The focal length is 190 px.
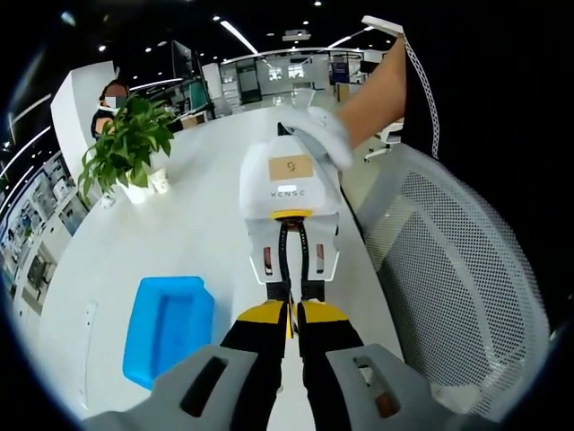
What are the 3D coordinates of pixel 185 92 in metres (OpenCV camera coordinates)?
(-3.101, -3.636, 4.013)

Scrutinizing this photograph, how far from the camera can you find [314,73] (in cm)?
421.9

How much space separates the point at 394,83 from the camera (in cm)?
18.9

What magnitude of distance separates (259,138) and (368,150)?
1853mm

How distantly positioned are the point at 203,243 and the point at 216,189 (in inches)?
7.58

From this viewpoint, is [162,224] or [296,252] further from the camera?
[162,224]

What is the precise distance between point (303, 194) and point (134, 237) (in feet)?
1.58

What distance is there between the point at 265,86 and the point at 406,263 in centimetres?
583.7

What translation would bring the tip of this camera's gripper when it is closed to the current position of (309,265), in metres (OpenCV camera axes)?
(0.013, -0.015, 0.048)

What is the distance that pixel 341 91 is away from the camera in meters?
4.07

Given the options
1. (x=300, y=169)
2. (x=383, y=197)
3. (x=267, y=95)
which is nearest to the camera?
(x=300, y=169)

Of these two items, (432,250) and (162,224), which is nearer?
(432,250)

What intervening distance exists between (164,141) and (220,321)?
0.55 meters

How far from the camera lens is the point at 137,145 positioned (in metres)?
0.39

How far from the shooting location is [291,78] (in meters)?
4.36

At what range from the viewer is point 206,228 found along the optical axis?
0.36 meters

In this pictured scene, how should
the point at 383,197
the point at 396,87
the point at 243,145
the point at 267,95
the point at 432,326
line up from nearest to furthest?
the point at 432,326, the point at 396,87, the point at 383,197, the point at 243,145, the point at 267,95

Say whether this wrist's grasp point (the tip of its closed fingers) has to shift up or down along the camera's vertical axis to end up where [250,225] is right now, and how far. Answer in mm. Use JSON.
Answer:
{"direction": "up", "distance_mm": 50}

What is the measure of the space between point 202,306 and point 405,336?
27.5cm

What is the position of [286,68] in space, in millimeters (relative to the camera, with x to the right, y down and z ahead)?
(-130, -4168, 4165)

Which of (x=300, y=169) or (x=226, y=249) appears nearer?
(x=300, y=169)

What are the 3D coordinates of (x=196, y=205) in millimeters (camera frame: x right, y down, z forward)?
(-235, -28, 430)

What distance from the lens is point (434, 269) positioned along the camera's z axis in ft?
0.60

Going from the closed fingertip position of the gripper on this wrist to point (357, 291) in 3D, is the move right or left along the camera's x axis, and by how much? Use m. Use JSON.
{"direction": "right", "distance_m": 0.087}

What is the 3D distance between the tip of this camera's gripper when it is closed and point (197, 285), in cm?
15.8

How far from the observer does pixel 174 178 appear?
1.905ft

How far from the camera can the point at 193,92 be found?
3.772 ft
